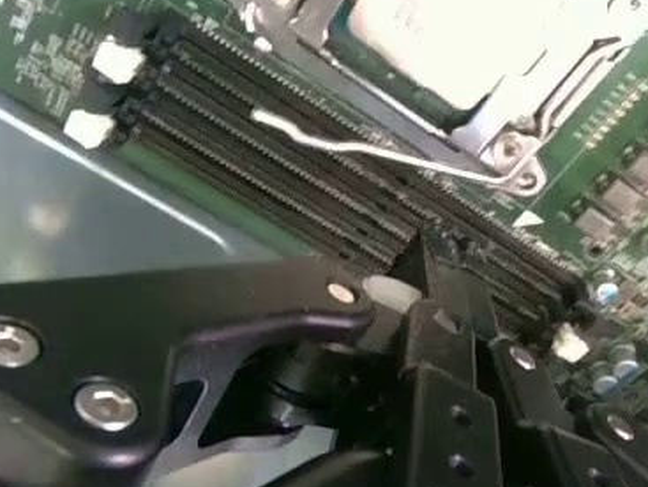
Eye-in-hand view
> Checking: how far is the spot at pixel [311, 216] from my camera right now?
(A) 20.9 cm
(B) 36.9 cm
A
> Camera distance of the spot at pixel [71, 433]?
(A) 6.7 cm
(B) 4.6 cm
A
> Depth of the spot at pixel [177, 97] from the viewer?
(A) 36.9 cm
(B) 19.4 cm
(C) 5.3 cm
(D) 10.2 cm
B
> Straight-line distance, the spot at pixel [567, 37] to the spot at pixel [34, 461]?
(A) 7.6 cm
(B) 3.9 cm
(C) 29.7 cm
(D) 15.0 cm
D
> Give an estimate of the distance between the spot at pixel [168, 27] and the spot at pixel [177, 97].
2.0 cm
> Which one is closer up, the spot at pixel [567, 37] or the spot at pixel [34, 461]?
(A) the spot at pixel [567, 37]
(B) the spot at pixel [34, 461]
B
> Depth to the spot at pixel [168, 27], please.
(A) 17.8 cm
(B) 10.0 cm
A
